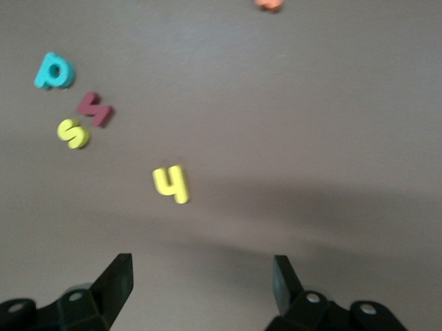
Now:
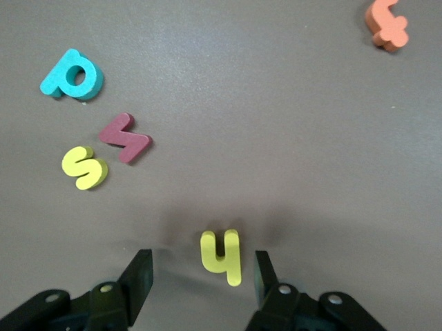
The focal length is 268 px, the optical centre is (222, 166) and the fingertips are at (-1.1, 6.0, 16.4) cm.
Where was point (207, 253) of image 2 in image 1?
[159, 182]
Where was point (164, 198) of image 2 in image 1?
[128, 148]
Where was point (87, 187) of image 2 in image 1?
[76, 146]
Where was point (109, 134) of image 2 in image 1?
[83, 108]
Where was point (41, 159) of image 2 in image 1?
[43, 132]
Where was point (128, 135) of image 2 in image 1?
[95, 107]
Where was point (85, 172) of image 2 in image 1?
[73, 136]
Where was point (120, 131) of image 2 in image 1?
[90, 105]
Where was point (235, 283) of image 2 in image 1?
[183, 201]
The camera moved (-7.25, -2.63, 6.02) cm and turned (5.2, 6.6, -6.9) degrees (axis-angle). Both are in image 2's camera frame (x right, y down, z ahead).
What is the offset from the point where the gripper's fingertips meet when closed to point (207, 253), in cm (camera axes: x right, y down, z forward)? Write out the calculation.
Match in image 1: (159, 182)
Lens distortion: small
Corrected for the turn = (159, 182) rotated by (-5.2, -6.6, 6.9) degrees = (122, 198)
Disparity in x = 122 − 207 = -85 px
Pixels from centre = 122 − 222 = -100 px
Depth = (focal length × move right − pixels from centre × move ahead) / disparity = (268 × (-7.25) − (-100) × 6.02) / (-85) = (-1943 − (-602)) / (-85) = -1341 / (-85) = 15.8 cm
Right of the camera = (x − centre x) × depth / focal length = (207 − 222) × 15.8 / 268 = -0.9 cm
Down from the camera = (y − centre y) × depth / focal length = (253 − 166) × 15.8 / 268 = 5.1 cm
Offset = (right, down, depth) − fingertips = (-0.9, 5.1, 15.8) − (-1.1, 6.0, 16.4) = (0.2, -0.9, -0.6) cm
Is that point where the fingertips would close? yes
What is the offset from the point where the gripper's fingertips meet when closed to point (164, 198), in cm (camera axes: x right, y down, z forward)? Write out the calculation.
Match in image 1: (128, 148)
Lens distortion: small
Corrected for the turn = (128, 148) rotated by (-5.2, -6.6, 6.9) degrees = (94, 158)
Disparity in x = 94 − 164 = -70 px
Pixels from centre = 94 − 222 = -128 px
Depth = (focal length × move right − pixels from centre × move ahead) / disparity = (268 × (-7.25) − (-128) × 6.02) / (-70) = (-1943 − (-770.56)) / (-70) = -1172.44 / (-70) = 16.7 cm
Right of the camera = (x − centre x) × depth / focal length = (164 − 222) × 16.7 / 268 = -3.6 cm
Down from the camera = (y − centre y) × depth / focal length = (198 − 166) × 16.7 / 268 = 2.0 cm
Offset = (right, down, depth) − fingertips = (-3.6, 2.0, 16.7) − (-1.1, 6.0, 16.4) = (-2.5, -4.0, 0.3) cm
Is that point where the fingertips would close? no
